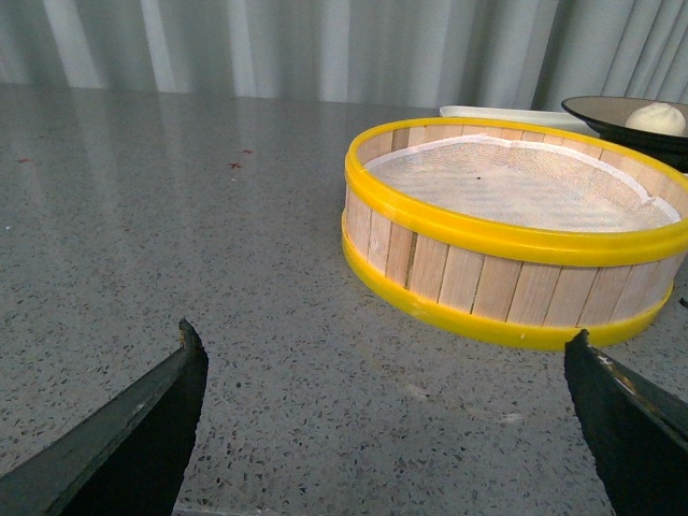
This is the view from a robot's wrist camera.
viewer distance to the point at (535, 257): 194 mm
depth to the point at (353, 17): 658 mm
distance from camera to the point at (239, 228): 322 mm
estimated depth of the point at (326, 324): 233 mm
the point at (568, 307) distance to camera: 210 mm
